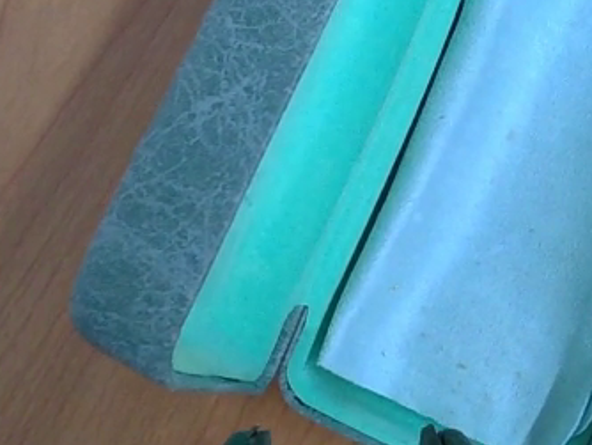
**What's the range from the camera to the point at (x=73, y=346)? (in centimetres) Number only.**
17.4

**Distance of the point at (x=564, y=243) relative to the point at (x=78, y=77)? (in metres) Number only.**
0.135

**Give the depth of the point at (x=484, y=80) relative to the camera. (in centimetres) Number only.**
16.0

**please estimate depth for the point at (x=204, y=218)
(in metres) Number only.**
0.087

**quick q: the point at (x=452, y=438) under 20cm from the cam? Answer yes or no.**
Yes

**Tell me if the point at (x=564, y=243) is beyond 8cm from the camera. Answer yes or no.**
Yes

